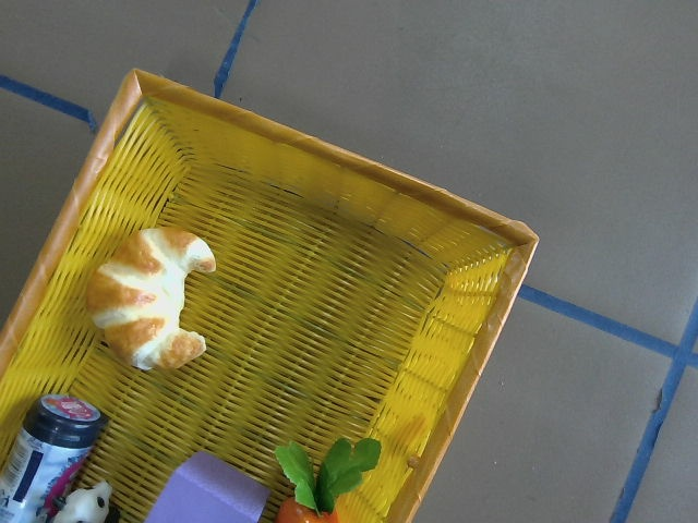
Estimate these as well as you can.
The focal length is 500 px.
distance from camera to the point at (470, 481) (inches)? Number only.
14.4
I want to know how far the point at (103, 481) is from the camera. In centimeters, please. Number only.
34.2
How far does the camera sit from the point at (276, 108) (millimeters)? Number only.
394
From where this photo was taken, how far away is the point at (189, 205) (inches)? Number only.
15.1
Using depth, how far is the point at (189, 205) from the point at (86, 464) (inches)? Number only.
8.1
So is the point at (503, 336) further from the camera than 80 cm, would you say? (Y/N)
N
